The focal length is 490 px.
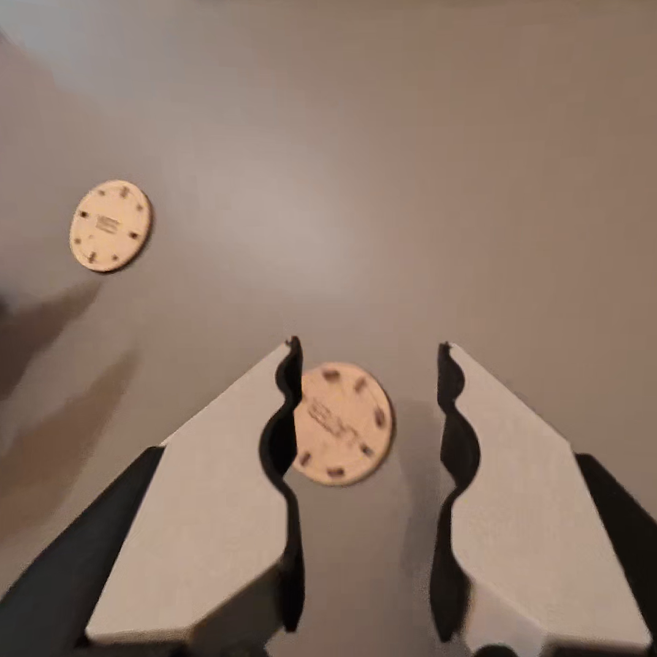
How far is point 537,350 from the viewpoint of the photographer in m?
0.195

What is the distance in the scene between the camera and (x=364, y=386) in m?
0.217

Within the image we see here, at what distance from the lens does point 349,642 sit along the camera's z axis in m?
0.188

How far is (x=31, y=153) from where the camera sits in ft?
1.121

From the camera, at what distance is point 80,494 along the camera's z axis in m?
0.257

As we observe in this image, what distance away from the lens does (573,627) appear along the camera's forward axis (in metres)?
0.056

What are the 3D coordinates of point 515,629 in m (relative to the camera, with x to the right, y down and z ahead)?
(0.025, 0.040, 0.058)

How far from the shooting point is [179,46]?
1.048 ft

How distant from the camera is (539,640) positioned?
0.056m

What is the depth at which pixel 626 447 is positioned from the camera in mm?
173

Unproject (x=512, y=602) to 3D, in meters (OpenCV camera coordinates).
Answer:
(0.025, 0.037, 0.060)

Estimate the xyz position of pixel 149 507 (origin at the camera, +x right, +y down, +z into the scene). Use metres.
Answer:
(-0.029, 0.030, 0.080)
